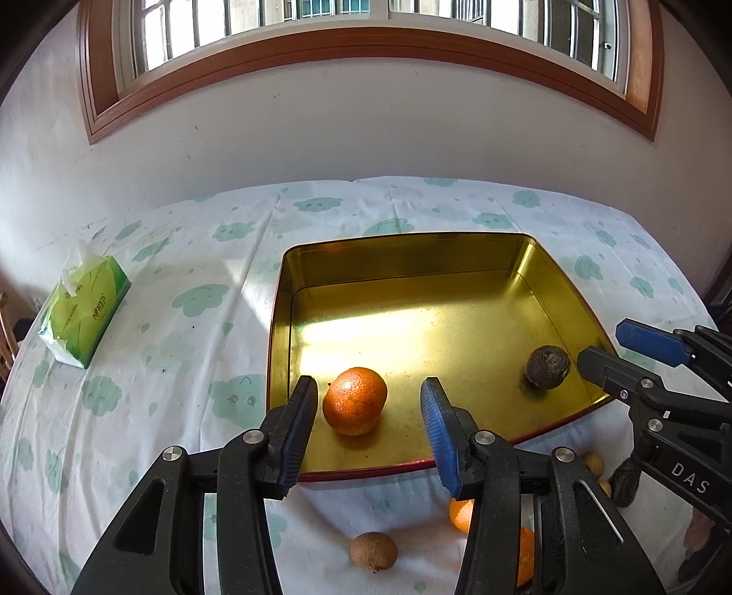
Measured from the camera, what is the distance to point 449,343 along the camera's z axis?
220 millimetres

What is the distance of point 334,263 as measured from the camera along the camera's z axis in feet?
0.798

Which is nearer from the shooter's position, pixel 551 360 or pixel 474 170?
pixel 551 360

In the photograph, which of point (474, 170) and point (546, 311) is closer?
point (546, 311)

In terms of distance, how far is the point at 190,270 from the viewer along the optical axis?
29.0 cm

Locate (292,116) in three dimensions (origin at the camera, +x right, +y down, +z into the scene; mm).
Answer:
(-150, -383, 449)

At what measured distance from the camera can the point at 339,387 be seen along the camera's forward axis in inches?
6.15

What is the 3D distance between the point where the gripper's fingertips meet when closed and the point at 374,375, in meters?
0.033

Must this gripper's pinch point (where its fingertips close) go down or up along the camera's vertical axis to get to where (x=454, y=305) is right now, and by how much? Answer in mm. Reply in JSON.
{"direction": "up", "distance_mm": 39}

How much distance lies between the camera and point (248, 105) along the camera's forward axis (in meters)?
0.420

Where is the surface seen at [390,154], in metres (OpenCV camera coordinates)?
(0.047, -0.319, 0.516)

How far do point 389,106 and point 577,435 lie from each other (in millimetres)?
580

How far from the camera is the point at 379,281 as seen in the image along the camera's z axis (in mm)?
267

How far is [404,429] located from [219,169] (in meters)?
0.633

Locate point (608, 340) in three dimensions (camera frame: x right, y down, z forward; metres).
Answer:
(0.182, 0.023, 0.154)

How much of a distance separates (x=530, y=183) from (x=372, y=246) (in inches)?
21.73

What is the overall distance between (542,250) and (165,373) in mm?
362

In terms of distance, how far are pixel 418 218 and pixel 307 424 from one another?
31.3 centimetres

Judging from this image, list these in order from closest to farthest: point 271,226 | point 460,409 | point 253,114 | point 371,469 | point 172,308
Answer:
point 460,409
point 371,469
point 172,308
point 271,226
point 253,114

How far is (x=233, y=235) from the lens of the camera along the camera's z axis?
33.2 cm

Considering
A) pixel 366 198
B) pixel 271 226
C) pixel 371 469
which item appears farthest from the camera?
pixel 366 198

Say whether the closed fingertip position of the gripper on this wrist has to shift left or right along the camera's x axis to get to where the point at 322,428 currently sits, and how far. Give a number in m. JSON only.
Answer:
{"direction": "left", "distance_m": 0.030}

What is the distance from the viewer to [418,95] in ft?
1.388

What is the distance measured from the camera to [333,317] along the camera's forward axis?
0.785 feet

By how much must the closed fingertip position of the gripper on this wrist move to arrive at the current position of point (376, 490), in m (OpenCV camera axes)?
(0.006, 0.076, 0.016)

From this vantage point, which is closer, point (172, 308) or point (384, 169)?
point (172, 308)

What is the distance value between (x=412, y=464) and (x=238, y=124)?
634mm
